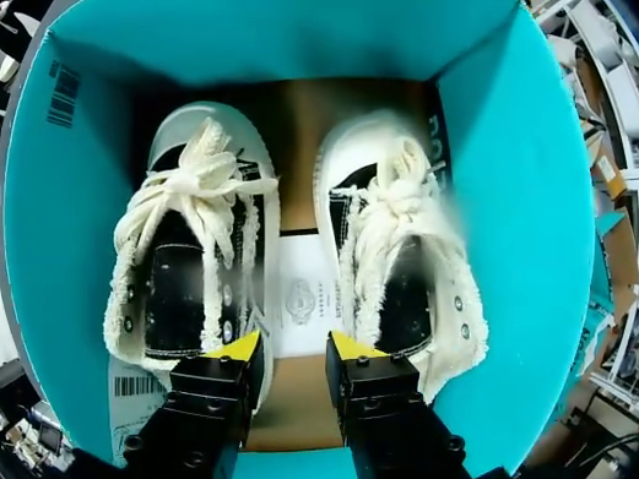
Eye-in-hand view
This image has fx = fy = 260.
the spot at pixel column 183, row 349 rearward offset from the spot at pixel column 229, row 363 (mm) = 27
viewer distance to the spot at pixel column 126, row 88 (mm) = 135
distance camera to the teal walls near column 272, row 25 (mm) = 120
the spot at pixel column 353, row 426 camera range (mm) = 63
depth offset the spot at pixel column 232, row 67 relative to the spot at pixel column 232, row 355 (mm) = 73
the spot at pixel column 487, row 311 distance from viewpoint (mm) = 154
